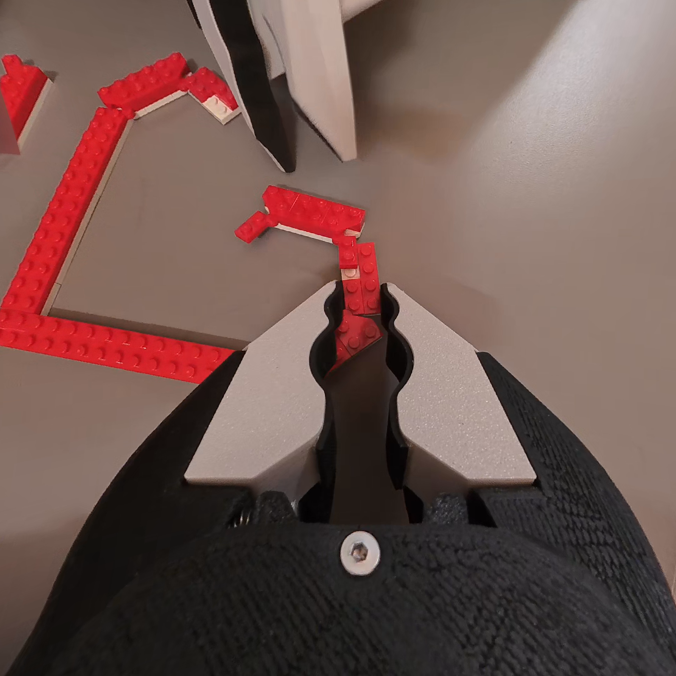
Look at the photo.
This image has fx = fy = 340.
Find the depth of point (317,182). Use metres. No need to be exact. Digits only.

0.17

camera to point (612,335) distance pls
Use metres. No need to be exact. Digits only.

0.14

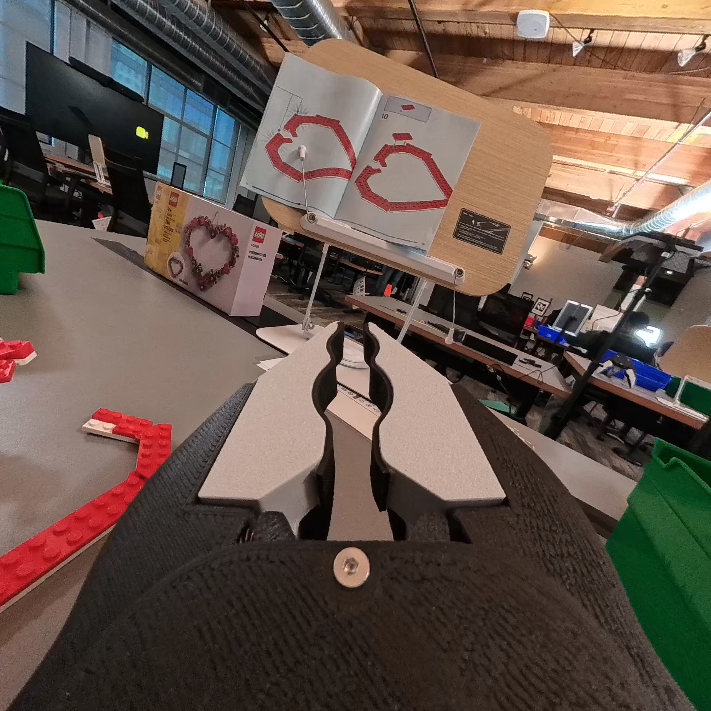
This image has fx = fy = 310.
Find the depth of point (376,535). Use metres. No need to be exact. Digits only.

0.19

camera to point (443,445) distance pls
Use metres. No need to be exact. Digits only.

0.08

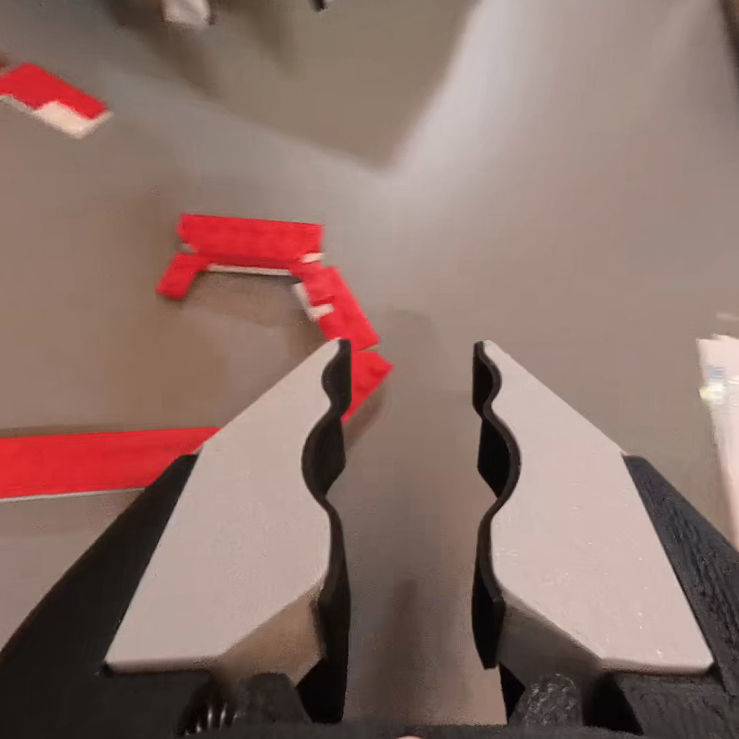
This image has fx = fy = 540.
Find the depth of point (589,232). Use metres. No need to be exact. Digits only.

0.24

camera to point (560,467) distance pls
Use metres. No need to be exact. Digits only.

0.09

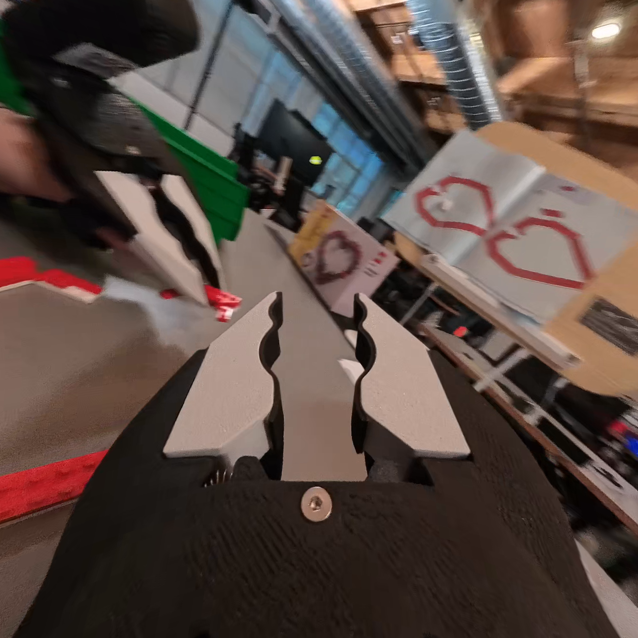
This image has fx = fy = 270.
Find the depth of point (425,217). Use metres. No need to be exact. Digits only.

0.38

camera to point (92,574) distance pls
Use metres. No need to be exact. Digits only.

0.04

